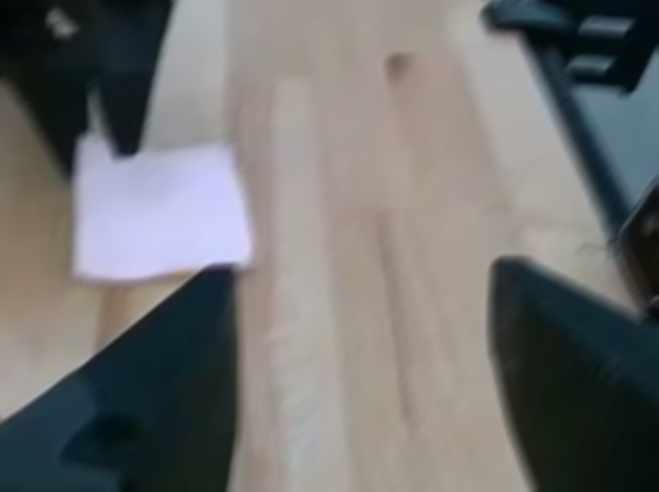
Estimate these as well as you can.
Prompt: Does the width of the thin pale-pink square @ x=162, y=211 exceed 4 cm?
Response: yes

